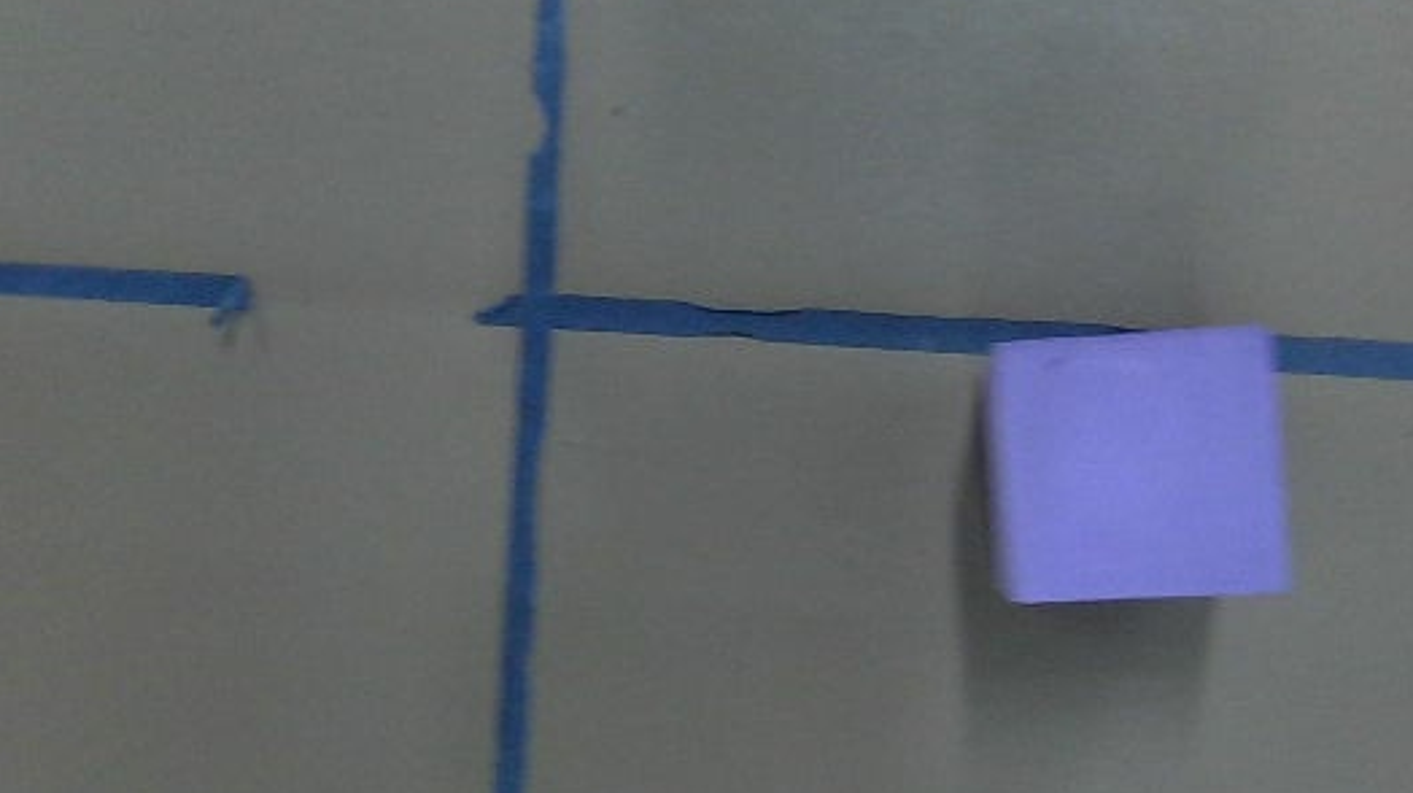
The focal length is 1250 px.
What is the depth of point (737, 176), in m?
0.350
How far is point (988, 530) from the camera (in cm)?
34.5
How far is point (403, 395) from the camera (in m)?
0.366
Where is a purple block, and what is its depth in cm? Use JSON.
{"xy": [1136, 446], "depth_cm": 28.2}
